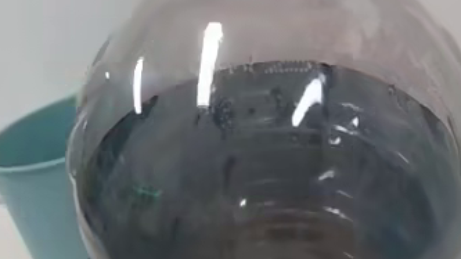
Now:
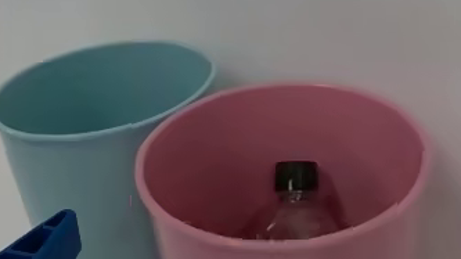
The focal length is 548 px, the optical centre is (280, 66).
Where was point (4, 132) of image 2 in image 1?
out of view
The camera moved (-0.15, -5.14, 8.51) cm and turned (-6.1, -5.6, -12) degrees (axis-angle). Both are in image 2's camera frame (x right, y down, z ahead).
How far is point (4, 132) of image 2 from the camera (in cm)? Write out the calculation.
In image 1: out of view, so can't triangulate
Depth by eye ≈ 34.4 cm
